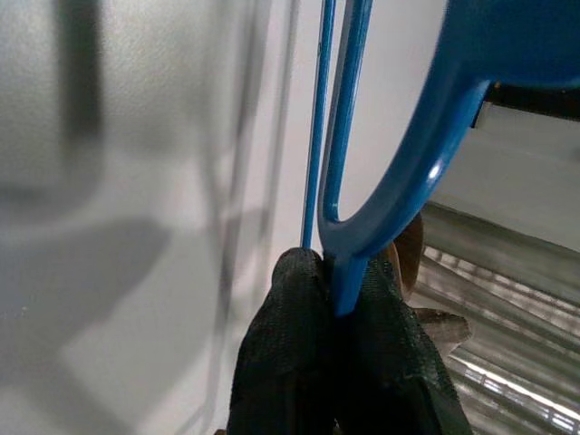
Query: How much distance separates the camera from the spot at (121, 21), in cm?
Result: 7.6 cm
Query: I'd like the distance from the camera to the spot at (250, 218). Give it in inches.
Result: 5.9 in
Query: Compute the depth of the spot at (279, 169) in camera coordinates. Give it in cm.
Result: 15.8 cm
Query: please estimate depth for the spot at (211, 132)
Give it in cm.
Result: 11.1 cm
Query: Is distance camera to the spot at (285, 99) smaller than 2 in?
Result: No
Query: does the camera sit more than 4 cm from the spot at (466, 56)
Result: Yes
